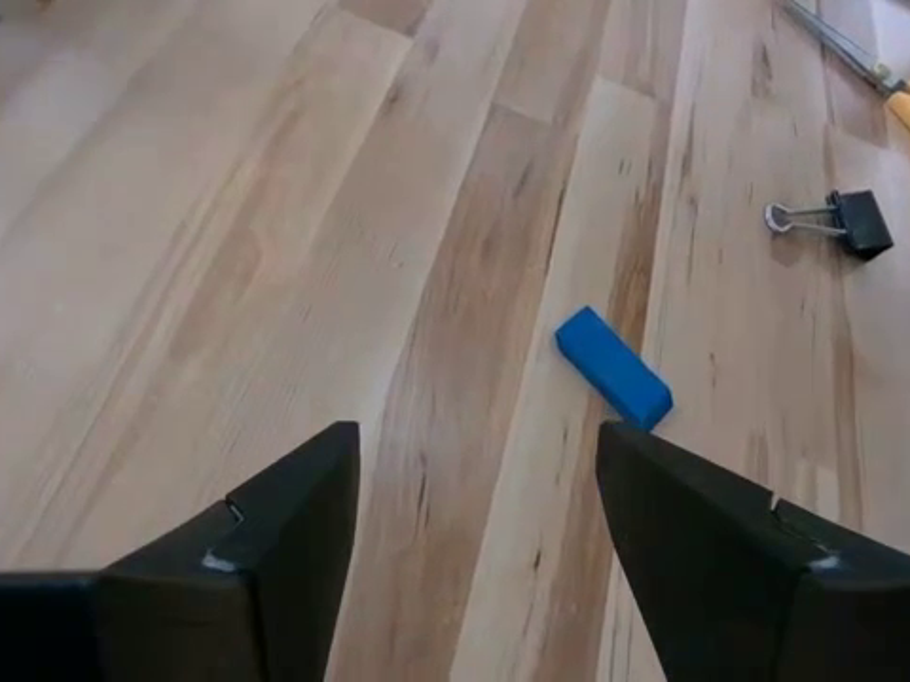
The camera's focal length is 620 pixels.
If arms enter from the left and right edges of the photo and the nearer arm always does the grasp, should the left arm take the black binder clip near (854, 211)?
No
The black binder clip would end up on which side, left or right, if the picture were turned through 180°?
Left
